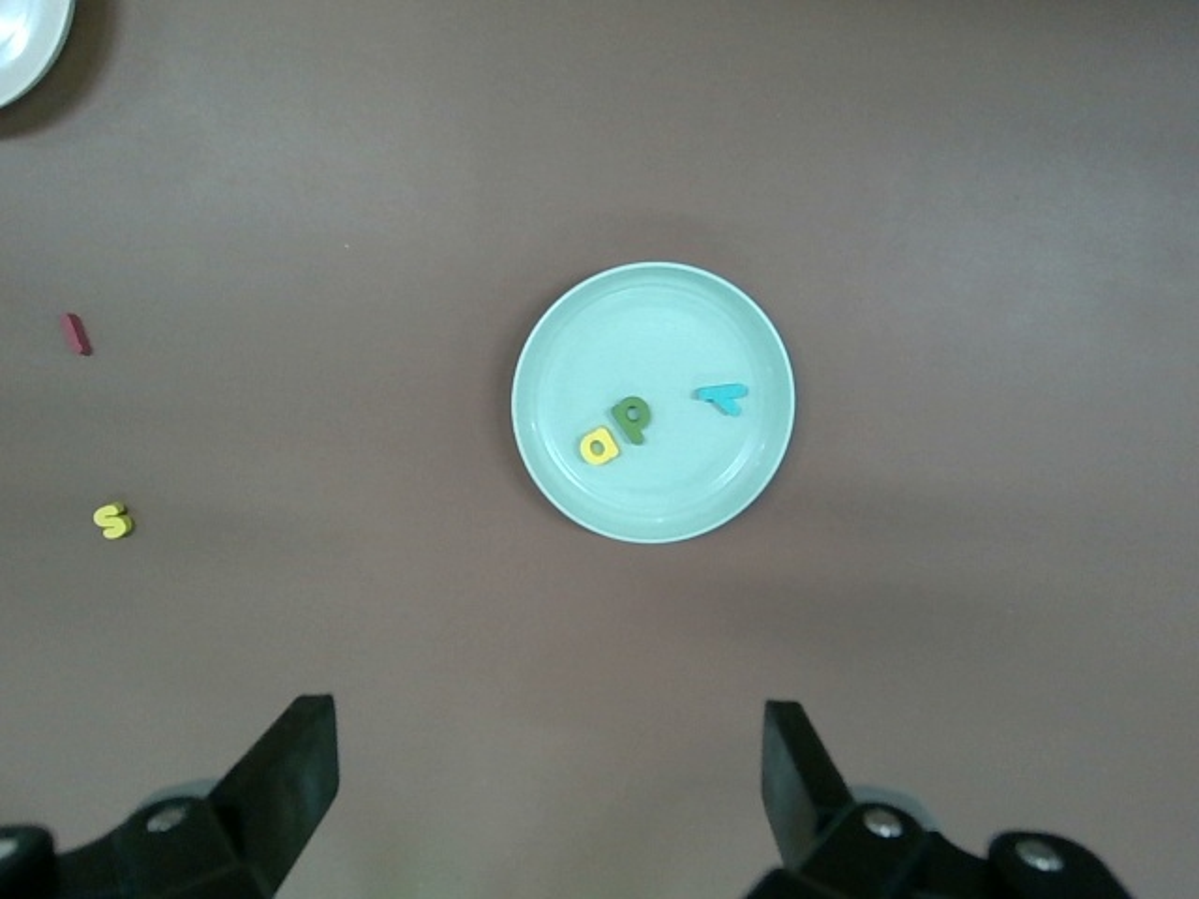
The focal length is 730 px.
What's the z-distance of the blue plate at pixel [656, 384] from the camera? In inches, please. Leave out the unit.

20.6

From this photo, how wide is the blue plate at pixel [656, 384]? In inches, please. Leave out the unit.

7.8

